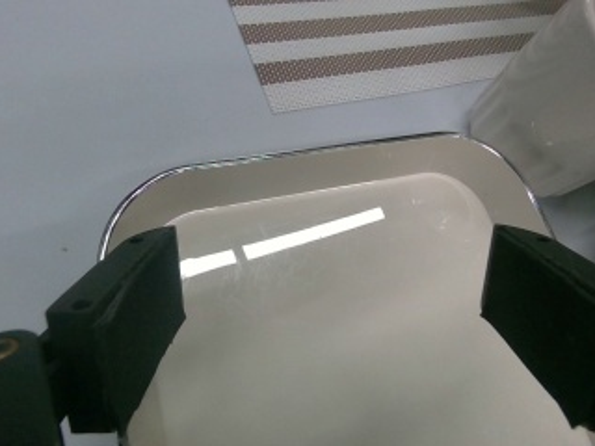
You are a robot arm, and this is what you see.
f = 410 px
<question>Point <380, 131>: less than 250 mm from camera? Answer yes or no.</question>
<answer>yes</answer>
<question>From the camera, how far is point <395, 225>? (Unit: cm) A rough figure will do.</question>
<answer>16 cm</answer>
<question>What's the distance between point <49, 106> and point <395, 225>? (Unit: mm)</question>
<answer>139 mm</answer>
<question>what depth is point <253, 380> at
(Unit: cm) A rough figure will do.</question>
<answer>13 cm</answer>
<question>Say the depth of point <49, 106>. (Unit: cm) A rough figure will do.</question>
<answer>15 cm</answer>
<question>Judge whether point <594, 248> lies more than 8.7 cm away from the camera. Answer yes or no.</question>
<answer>yes</answer>
